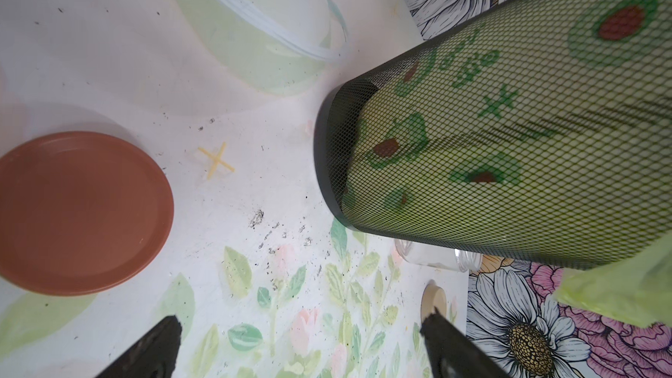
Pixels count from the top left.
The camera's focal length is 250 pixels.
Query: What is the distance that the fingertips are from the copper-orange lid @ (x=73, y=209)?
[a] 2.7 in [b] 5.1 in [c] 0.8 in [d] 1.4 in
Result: [b]
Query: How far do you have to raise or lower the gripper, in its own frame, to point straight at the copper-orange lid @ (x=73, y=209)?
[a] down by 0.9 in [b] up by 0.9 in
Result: [b]
